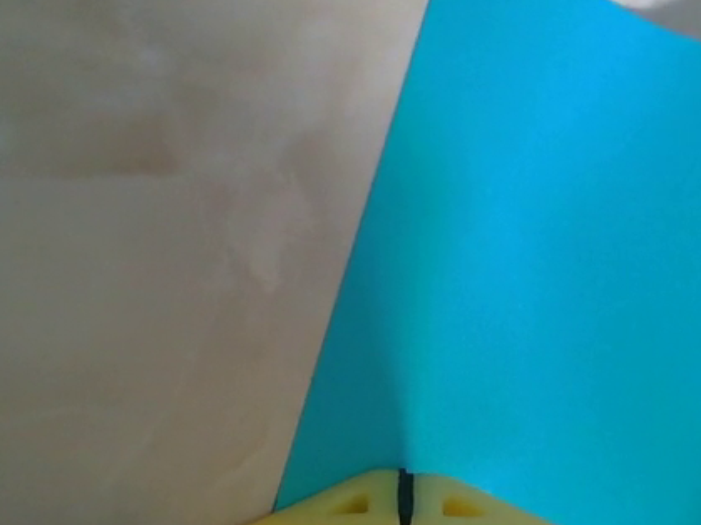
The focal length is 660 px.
Estimate the distance between the camera and the surface at (49, 52). (Unit: meters) Answer in a sentence. Along the camera's viewing axis, the surface at (49, 52) is 0.043 metres out.
How far is the surface at (562, 154) from where the picture was taken in meters? Answer in a sentence. In this image, the depth of the surface at (562, 154) is roughly 0.083 metres.
What's the distance to the surface at (449, 484) from the camera position in meters? Answer in a sentence. Looking through the camera, the surface at (449, 484) is about 0.085 metres away.
Is the distance from the camera to the surface at (395, 59) smaller than the distance from the camera to the surface at (633, 462)? (Y/N) Y
I want to know how far the surface at (633, 462) is from the surface at (562, 154). (Unit: meters) Answer in a sentence. distance from the surface at (633, 462) to the surface at (562, 154) is roughly 0.052 metres
